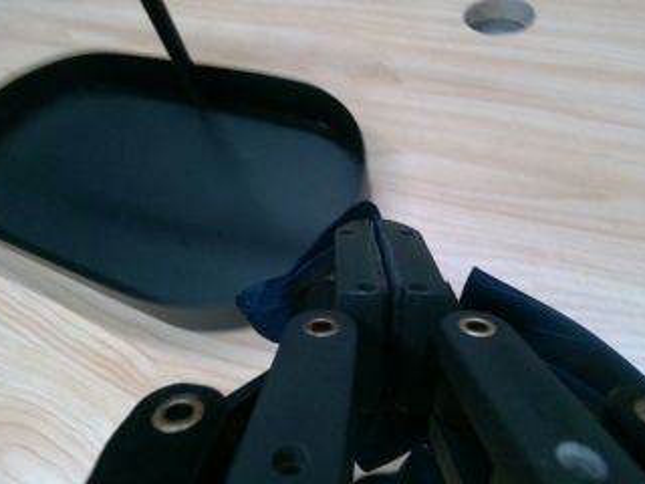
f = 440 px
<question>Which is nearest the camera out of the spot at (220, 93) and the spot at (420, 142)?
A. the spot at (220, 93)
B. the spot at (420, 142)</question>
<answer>B.</answer>
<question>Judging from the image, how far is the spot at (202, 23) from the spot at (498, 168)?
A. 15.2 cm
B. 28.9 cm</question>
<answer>B.</answer>
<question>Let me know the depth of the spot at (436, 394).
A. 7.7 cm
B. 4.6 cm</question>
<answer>A.</answer>
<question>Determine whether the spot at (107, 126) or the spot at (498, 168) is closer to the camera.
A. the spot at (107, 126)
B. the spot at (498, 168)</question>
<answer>B.</answer>
